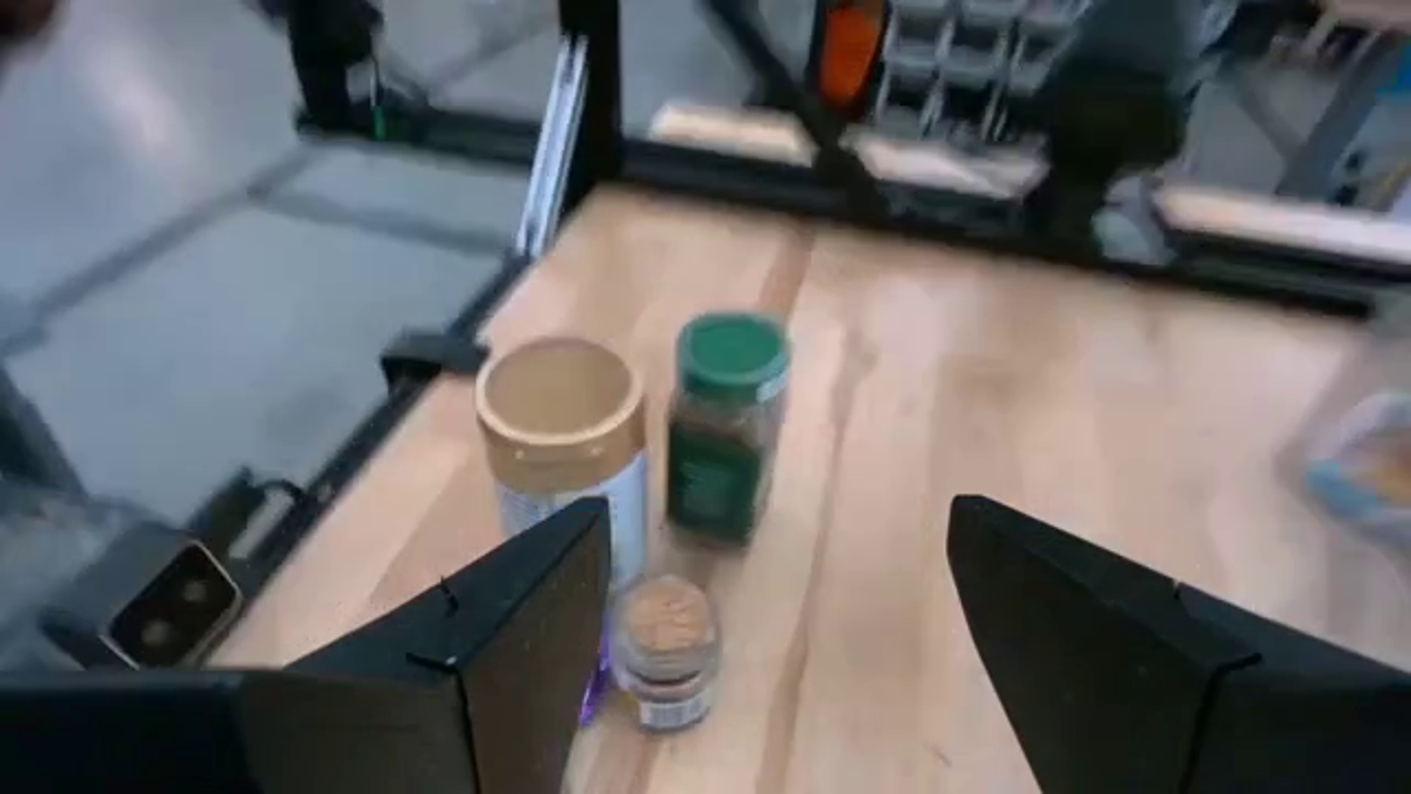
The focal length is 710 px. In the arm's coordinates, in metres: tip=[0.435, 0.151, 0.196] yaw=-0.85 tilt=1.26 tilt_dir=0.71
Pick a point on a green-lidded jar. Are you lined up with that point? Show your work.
Green-lidded jar: at (728, 420)
Where the gripper would land, going straight down: below the image
Gap right in the image: about 0.000 m
Gap up in the image: about 0.137 m
Image right, in the arm's axes = (cos(yaw), sin(yaw)) = (cos(-0.85), sin(-0.85)) = (0.660, -0.751)
Image up, in the arm's axes = (-sin(yaw), cos(yaw)) = (0.751, 0.660)
Move = gap right * image right + gap up * image up = 0.000 * (0.660, -0.751) + 0.137 * (0.751, 0.660) = (0.103, 0.090) m
New position = tip + move = (0.435, 0.151) + (0.103, 0.090) = (0.538, 0.241) m
Length of the move = sqrt(0.103^2 + 0.090^2) = 0.137 m
Lined up (within 0.02 m)? 0.137 >= 0.02, so no
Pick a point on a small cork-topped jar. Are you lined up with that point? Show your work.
Small cork-topped jar: at (669, 640)
Where the gripper would land, going straight down: below the image
Gap right in the image: about -0.021 m
Gap up in the image: about 0.066 m
Image right, in the arm's axes = (cos(yaw), sin(yaw)) = (cos(-0.85), sin(-0.85)) = (0.660, -0.751)
Image up, in the arm's axes = (-sin(yaw), cos(yaw)) = (0.751, 0.660)
Move = gap right * image right + gap up * image up = -0.021 * (0.660, -0.751) + 0.066 * (0.751, 0.660) = (0.036, 0.059) m
New position = tip + move = (0.435, 0.151) + (0.036, 0.059) = (0.471, 0.210) m
Length of the move = sqrt(0.036^2 + 0.059^2) = 0.069 m
Lined up (within 0.02 m)? 0.069 >= 0.02, so no
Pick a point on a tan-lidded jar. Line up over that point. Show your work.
Tan-lidded jar: at (561, 431)
Where the gripper would land, going straight down: below the image
Gap right in the image: about -0.061 m
Gap up in the image: about 0.118 m
Image right, in the arm's axes = (cos(yaw), sin(yaw)) = (cos(-0.85), sin(-0.85)) = (0.660, -0.751)
Image up, in the arm's axes = (-sin(yaw), cos(yaw)) = (0.751, 0.660)
Move = gap right * image right + gap up * image up = -0.061 * (0.660, -0.751) + 0.118 * (0.751, 0.660) = (0.048, 0.124) m
New position = tip + move = (0.435, 0.151) + (0.048, 0.124) = (0.483, 0.275) m
Length of the move = sqrt(0.048^2 + 0.124^2) = 0.133 m
Lined up to begin with (within 0.02 m)? 0.133 >= 0.02, so no
